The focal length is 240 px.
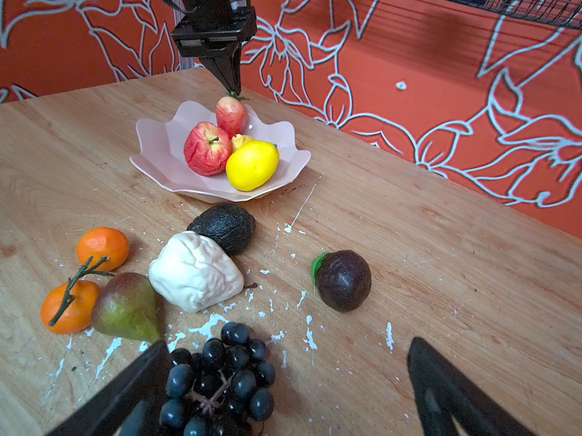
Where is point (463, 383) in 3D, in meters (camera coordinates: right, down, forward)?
(0.050, 0.045, 0.072)

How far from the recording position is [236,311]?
0.264 meters

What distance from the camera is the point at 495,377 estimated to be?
26.5 cm

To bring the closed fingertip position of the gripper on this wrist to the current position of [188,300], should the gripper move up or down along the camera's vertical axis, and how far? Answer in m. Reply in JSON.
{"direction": "down", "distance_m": 0.022}

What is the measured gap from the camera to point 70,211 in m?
0.311

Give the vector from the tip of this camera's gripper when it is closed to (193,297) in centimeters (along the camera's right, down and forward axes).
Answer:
(-8.9, 1.8, 12.7)

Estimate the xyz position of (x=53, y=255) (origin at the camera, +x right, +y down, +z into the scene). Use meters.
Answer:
(-0.261, 0.039, 0.267)

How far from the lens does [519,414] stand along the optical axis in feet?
0.805

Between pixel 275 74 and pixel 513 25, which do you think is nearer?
pixel 513 25

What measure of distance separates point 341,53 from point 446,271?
1.547ft

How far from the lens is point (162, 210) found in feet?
1.118

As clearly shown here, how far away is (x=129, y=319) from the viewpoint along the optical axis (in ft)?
0.671

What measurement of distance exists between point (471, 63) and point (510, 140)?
153 millimetres

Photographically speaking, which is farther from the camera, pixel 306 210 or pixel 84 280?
pixel 306 210

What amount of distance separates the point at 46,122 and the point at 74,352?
0.421 m

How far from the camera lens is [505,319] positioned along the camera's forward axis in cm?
31.8

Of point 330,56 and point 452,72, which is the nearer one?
point 452,72

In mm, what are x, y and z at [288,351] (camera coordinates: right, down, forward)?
(-2, 124, 246)

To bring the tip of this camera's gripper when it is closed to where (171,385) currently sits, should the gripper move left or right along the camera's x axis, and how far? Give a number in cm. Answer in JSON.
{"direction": "left", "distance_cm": 8.2}

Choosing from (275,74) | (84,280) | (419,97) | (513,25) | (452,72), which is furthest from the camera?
(275,74)

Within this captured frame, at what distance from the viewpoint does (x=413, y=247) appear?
1.249 feet

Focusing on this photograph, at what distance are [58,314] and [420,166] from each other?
638mm

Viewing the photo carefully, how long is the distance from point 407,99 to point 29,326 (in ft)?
2.151

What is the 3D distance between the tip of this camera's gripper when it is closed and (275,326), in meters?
0.175

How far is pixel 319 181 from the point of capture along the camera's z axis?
1.499 ft

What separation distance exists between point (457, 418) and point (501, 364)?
0.293 m

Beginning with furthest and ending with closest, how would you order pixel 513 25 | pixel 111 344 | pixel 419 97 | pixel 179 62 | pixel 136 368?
pixel 179 62 > pixel 419 97 > pixel 513 25 > pixel 111 344 > pixel 136 368
